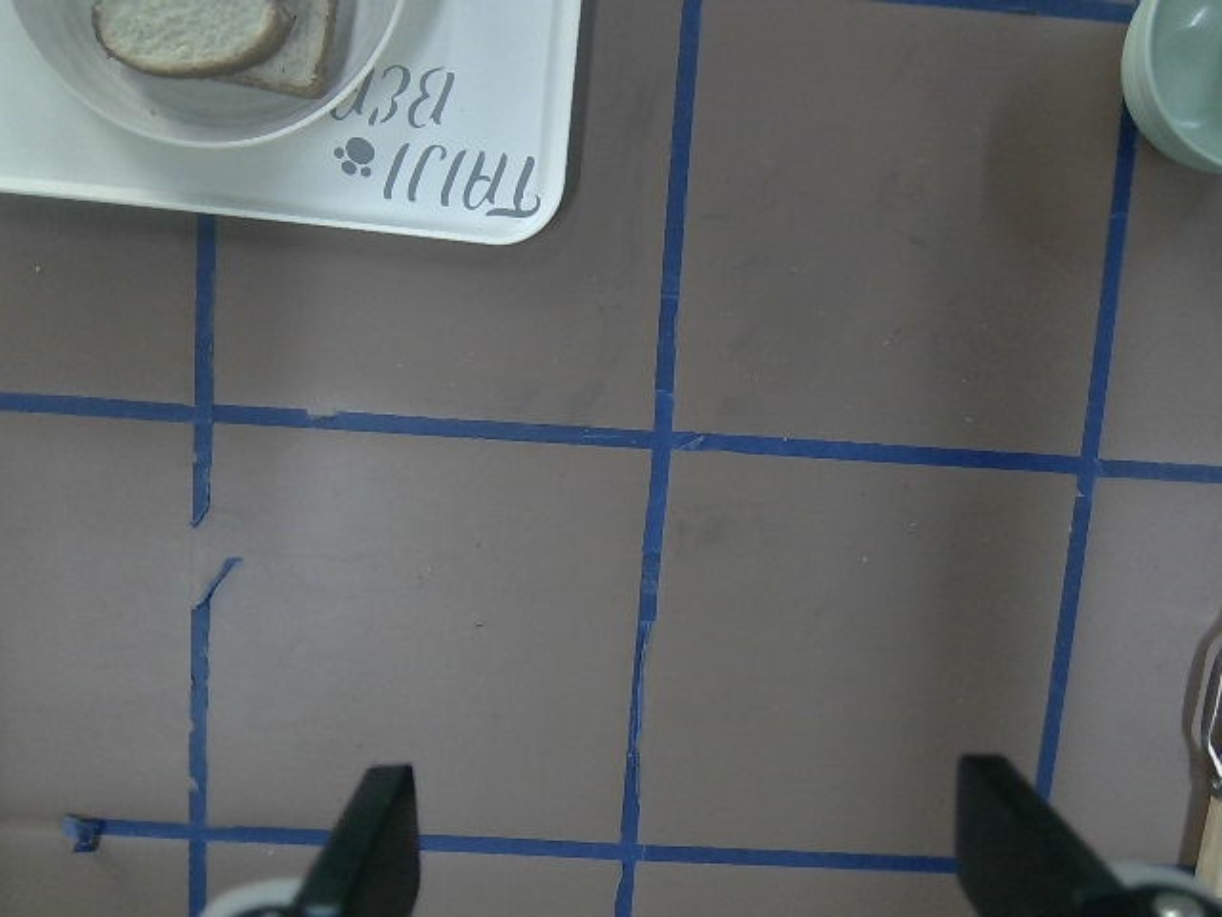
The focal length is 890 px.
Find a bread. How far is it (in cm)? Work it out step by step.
Location: (159, 37)
Opposite edges: (98, 39), (285, 39)
Size in pixels = 285 − 98 = 187 px
True size ≈ 8.9 cm
Depth = focal length × true size ÷ size in pixels = 890 × 8.9 ÷ 187 = 42.4 cm
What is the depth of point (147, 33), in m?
0.413
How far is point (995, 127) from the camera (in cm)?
46.4
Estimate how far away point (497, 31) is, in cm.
45.1
